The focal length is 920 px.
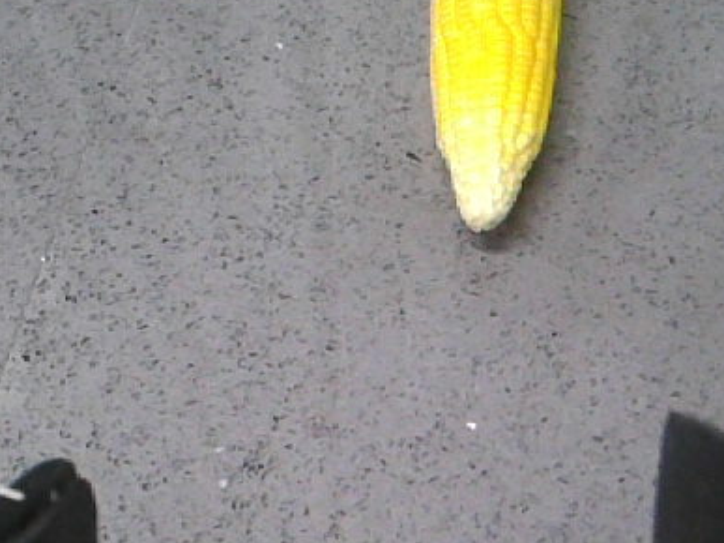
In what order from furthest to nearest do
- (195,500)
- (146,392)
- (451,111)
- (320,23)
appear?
(320,23)
(451,111)
(146,392)
(195,500)

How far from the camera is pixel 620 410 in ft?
0.938

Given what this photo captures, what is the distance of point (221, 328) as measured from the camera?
0.992 ft

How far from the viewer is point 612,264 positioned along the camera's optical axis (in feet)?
1.044

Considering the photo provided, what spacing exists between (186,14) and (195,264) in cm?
13.3

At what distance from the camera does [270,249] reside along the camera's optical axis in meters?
0.321

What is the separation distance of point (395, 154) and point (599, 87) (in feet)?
0.296

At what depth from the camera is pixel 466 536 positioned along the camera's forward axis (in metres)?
0.263

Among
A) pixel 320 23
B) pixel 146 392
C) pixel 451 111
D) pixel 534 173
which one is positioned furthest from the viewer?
pixel 320 23

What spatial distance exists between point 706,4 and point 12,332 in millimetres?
311

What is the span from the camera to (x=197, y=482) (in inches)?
10.69

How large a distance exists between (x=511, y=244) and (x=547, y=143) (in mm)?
52

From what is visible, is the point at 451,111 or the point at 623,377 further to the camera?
the point at 451,111

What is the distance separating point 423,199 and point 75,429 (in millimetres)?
143

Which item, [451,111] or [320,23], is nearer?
[451,111]

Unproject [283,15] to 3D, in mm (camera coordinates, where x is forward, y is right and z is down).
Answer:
(394, -34, -109)

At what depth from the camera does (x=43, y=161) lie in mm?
343

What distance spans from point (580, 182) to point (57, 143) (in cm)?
19.7

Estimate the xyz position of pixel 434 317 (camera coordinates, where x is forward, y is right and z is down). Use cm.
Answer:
(30.5, 2.4, 1.5)

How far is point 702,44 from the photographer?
0.385 meters

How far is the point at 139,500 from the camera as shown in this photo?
0.268 m

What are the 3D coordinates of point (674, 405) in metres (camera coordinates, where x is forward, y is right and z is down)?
(0.287, 0.097, 0.042)

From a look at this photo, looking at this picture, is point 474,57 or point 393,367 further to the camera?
point 474,57
